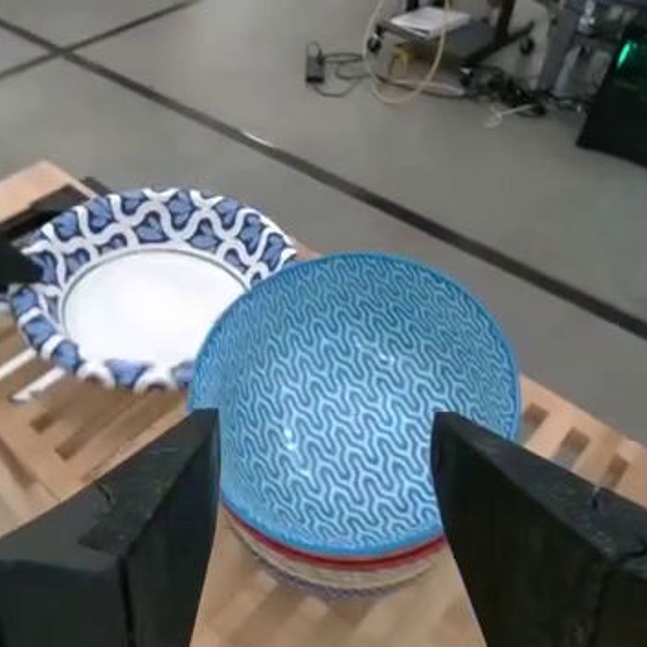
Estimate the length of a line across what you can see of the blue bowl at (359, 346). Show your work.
Real size ≈ 11.9 cm
Edge pixels: (251, 527), (445, 277)
Apparent size = √((445 - 251)² + (527 - 277)²) = 316 px
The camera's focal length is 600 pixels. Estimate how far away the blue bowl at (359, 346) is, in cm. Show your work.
Distance = focal length · real size / apparent size = 600 · 11.9 / 316 = 22.6 cm
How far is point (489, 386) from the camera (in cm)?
21.4
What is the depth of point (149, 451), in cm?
8.6
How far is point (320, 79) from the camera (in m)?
2.97
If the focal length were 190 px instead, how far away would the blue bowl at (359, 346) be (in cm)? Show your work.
Distance = focal length · real size / apparent size = 190 · 11.9 / 316 = 7.2 cm
